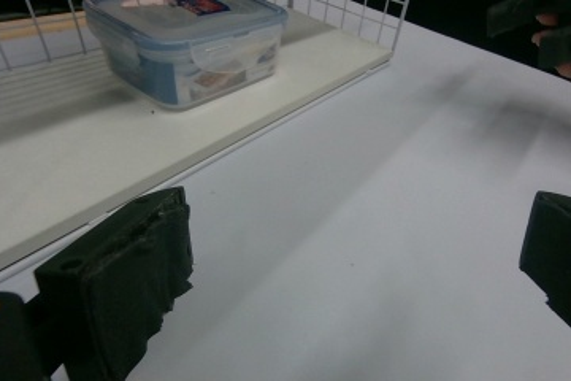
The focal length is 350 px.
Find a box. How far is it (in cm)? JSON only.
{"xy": [189, 48], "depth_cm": 21.3}
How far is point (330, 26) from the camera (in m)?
0.417
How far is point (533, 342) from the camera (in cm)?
17.0
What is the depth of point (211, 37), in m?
0.221
